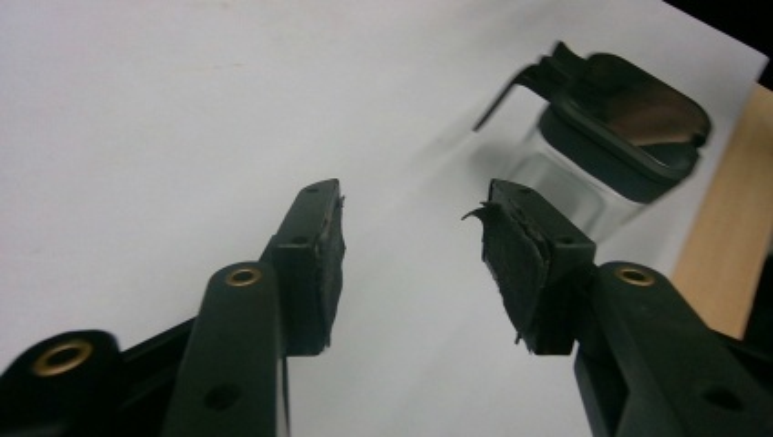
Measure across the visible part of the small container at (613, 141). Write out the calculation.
Real size ≈ 9.7 cm
Edge pixels: (517, 76), (667, 188)
Size in the image = √((667 − 517)² + (188 − 76)²) = 187 px
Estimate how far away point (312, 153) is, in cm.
25.7
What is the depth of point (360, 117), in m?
0.283
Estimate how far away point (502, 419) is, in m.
0.195
